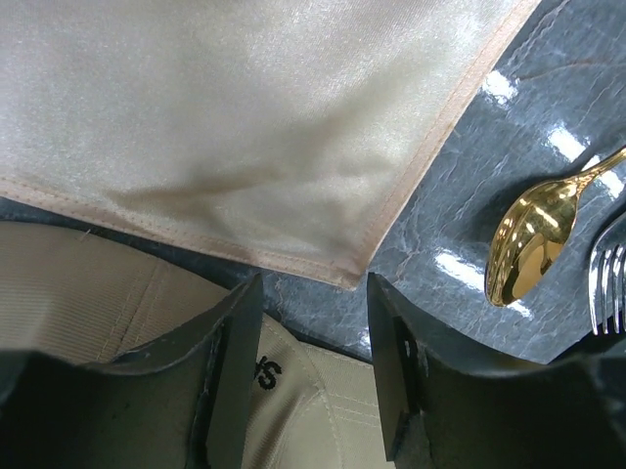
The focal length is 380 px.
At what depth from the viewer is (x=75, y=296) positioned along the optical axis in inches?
4.63

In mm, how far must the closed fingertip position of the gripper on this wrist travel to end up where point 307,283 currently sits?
15

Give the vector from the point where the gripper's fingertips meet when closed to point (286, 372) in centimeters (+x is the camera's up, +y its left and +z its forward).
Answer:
(-3.7, 1.2, 0.6)

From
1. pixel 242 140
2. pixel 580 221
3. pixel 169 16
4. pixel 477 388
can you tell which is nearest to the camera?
pixel 477 388

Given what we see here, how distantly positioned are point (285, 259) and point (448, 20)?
10.0 cm

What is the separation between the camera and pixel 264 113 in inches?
4.91

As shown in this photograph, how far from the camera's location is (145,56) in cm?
11.3

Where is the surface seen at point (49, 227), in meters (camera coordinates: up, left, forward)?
(0.003, 0.097, 0.137)

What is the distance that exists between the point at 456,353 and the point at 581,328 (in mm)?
160

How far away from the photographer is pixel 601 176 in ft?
0.49

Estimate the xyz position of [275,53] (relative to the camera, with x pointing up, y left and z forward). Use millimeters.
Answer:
(56, 13, 116)

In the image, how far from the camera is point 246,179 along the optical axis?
0.14 meters

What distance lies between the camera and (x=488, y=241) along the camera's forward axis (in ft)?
0.53

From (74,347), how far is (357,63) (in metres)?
0.12

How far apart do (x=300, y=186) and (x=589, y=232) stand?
0.412 ft

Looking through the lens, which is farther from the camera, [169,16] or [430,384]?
[169,16]

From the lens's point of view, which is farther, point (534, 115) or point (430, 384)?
point (534, 115)

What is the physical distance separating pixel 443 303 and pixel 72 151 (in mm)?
159

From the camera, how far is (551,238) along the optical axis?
0.14 metres

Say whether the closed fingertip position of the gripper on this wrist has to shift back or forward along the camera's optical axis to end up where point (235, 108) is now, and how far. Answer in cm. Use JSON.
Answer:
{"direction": "back", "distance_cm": 2.6}

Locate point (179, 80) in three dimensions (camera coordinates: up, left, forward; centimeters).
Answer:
(4.8, 4.3, 11.7)

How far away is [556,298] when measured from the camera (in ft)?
0.60

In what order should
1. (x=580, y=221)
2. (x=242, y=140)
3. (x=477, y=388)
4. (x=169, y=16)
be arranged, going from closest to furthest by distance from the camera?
1. (x=477, y=388)
2. (x=169, y=16)
3. (x=242, y=140)
4. (x=580, y=221)

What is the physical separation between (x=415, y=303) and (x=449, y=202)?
0.05 metres

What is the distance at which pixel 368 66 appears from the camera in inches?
4.72

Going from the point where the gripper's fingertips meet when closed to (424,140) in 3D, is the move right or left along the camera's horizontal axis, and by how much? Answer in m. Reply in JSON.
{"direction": "right", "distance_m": 0.039}
